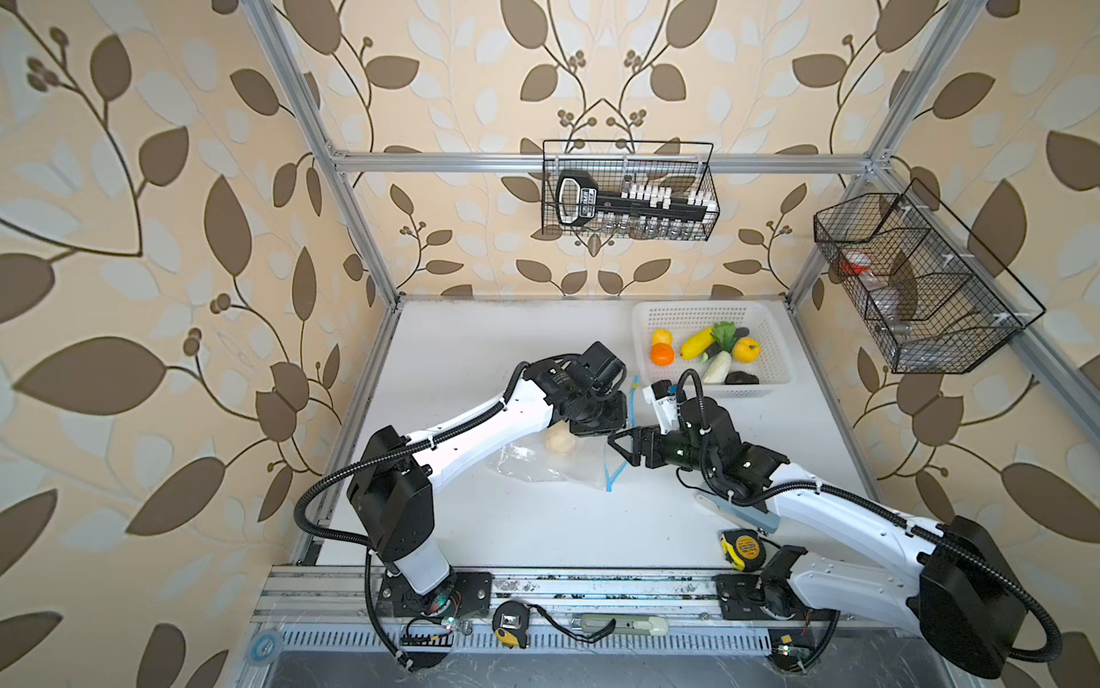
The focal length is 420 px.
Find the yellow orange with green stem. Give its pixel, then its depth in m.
(747, 350), 1.042 m
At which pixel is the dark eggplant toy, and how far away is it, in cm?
(735, 376), 99.0 cm
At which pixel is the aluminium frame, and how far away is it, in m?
(991, 286), 0.669 m
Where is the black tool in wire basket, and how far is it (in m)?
(577, 208), 0.876 m
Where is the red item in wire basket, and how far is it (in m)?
(858, 263), 0.823 m
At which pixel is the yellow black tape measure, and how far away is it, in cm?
(743, 548), 77.8 cm
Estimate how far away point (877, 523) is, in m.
0.471
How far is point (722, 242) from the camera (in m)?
1.124
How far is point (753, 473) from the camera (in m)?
0.590
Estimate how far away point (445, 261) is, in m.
1.166
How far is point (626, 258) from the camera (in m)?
1.159
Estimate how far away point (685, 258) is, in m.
1.163
